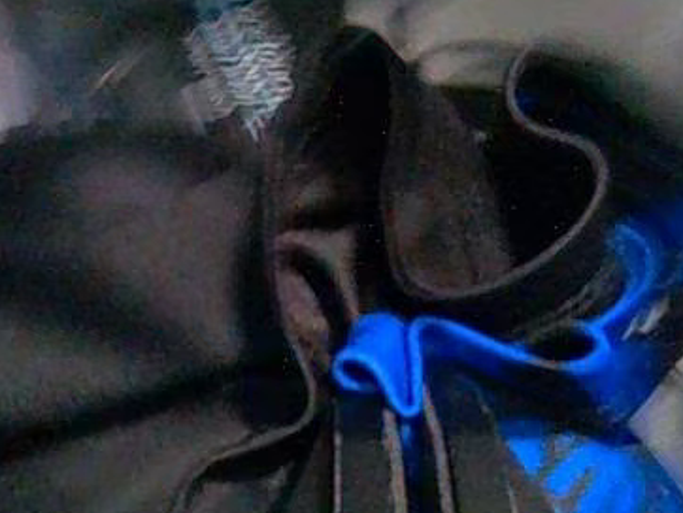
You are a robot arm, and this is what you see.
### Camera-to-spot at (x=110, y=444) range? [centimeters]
10.4

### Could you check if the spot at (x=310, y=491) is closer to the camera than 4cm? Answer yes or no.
No.

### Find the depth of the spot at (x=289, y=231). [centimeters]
11.8

